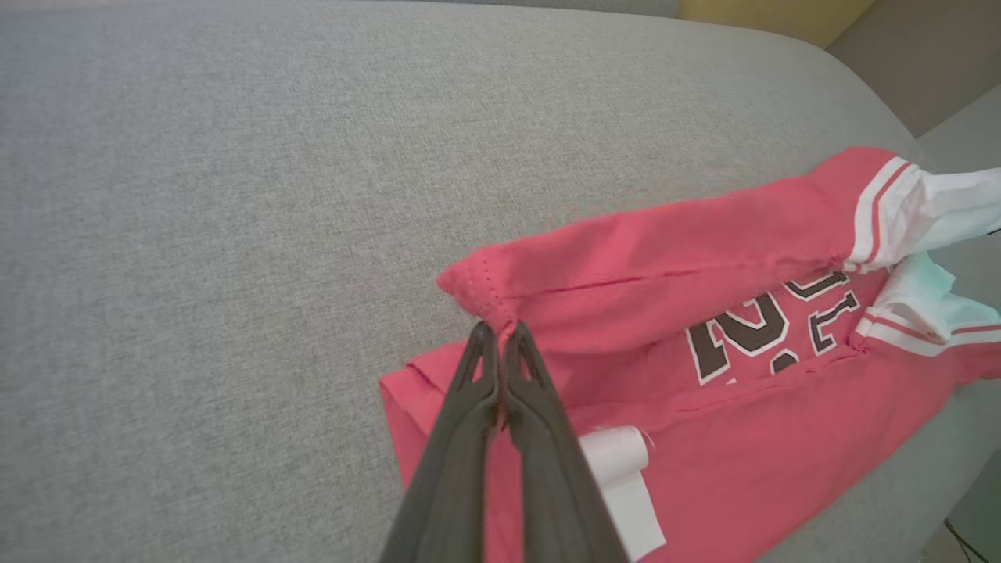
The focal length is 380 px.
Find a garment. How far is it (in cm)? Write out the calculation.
Pixel: (738, 337)
Edge pixels: (712, 200), (799, 523)
Size in pixels = sqrt((799 - 712)**2 + (523 - 200)**2) = 335 px
Physical size ~ 16.9 cm
Distance = focal length * physical size / size in pixels = 380 * 16.9 / 335 = 19.2 cm
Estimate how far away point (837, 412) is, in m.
0.206
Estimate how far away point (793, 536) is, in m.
0.189
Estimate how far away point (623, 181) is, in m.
0.232
